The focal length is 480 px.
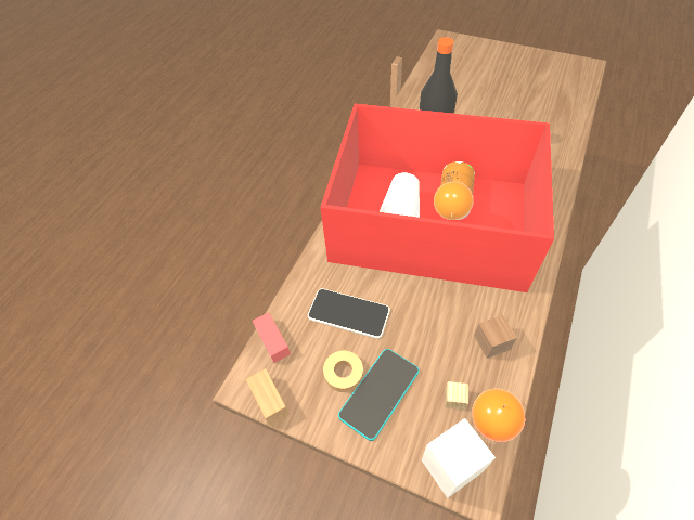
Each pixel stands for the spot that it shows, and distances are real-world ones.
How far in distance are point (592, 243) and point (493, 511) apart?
1729 mm

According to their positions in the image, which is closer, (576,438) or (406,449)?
(406,449)

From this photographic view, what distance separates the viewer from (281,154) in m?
2.558

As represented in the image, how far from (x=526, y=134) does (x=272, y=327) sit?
0.642m

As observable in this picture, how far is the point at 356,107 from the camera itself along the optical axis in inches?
39.86

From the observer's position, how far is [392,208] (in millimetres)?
1045

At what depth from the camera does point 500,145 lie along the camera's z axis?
3.343 feet

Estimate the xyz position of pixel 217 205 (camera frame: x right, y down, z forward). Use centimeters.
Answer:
(-64.1, -27.1, 236.4)

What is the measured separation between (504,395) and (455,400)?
0.079m

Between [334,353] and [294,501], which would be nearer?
[334,353]

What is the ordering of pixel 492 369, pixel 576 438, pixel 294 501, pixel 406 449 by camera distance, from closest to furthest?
pixel 406 449, pixel 492 369, pixel 576 438, pixel 294 501

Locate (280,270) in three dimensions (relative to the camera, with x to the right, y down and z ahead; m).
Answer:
(-0.296, 0.046, 2.121)

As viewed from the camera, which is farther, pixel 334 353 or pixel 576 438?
pixel 576 438

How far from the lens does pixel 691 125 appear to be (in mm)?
1283

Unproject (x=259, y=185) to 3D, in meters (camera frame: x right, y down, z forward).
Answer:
(-0.444, -0.378, 2.429)

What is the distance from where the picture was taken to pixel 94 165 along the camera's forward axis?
8.436 feet

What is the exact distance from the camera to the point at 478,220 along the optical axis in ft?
3.397

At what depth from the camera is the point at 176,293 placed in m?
2.075

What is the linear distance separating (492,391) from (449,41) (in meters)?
0.643

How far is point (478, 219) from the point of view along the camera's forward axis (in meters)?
1.037

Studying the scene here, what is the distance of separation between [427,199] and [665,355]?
57.9 centimetres

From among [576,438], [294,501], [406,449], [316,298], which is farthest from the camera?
[294,501]

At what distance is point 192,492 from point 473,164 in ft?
4.562
